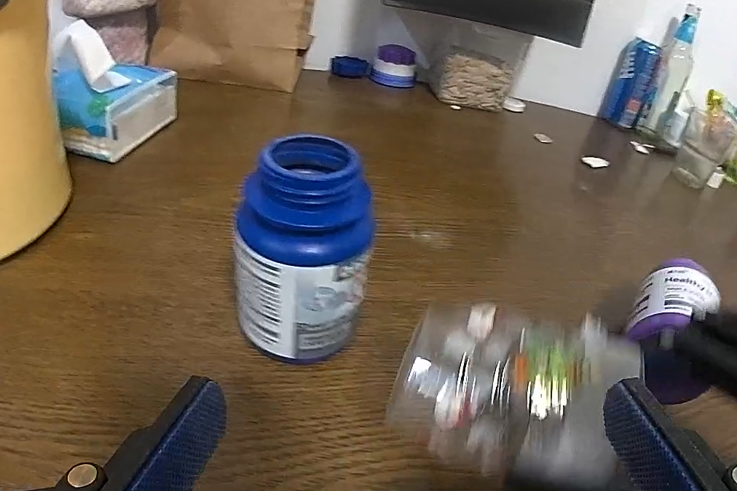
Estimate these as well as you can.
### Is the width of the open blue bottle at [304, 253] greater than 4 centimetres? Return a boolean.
True

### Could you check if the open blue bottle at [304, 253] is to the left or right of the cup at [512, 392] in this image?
Left

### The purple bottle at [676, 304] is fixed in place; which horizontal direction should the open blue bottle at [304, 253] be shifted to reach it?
Right

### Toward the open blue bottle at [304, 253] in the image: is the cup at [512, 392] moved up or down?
Up

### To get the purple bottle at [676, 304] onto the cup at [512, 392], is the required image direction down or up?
Down

